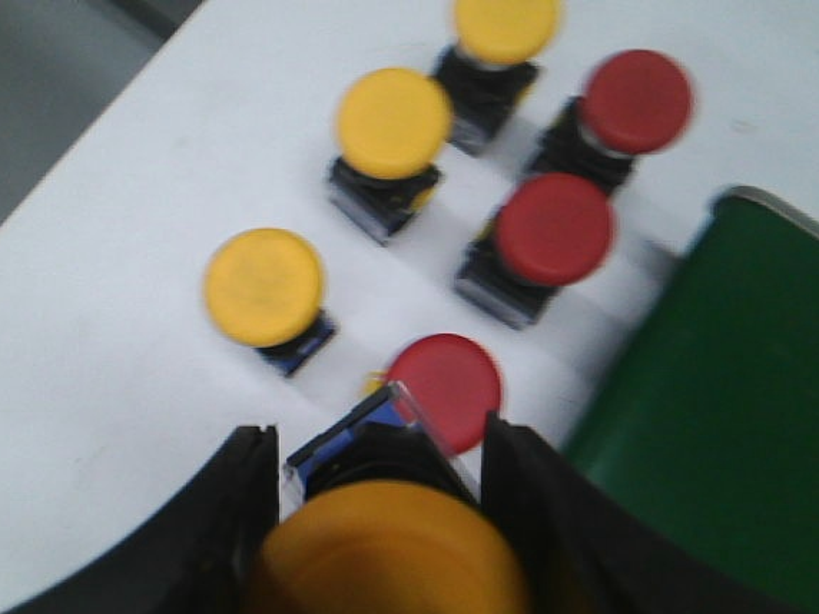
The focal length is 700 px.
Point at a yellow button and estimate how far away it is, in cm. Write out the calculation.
Pixel: (394, 113)
Edge pixels: (375, 177), (410, 70)
Span in pixels = √((410 − 375)² + (177 − 70)²) = 113 px
Real span ≈ 3.8 cm
Depth = focal length × real span ÷ span in pixels = 700 × 3.8 ÷ 113 = 23.5 cm
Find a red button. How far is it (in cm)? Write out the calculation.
Pixel: (636, 106)
Edge pixels: (599, 139), (675, 64)
Span in pixels = √((675 − 599)² + (139 − 64)²) = 107 px
Real span ≈ 3.7 cm
Depth = focal length × real span ÷ span in pixels = 700 × 3.7 ÷ 107 = 24.2 cm
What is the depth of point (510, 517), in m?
0.111
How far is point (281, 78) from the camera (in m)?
0.314
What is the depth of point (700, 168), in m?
0.313
